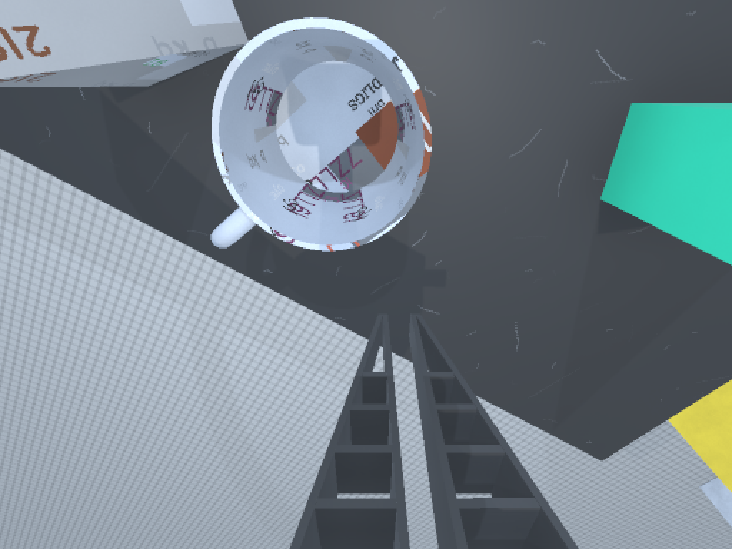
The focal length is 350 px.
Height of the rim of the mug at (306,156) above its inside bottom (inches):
2.3
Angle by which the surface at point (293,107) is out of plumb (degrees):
90
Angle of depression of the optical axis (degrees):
62
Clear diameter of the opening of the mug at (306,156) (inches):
2.9
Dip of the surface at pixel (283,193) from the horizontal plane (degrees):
83
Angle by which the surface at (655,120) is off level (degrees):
90
